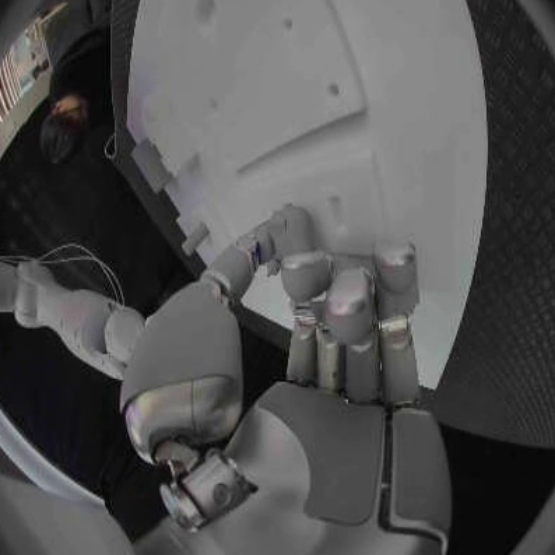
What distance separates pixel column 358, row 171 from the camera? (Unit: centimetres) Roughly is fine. Roughly 8 cm.
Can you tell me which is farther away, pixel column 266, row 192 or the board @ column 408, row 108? I'd go with pixel column 266, row 192.
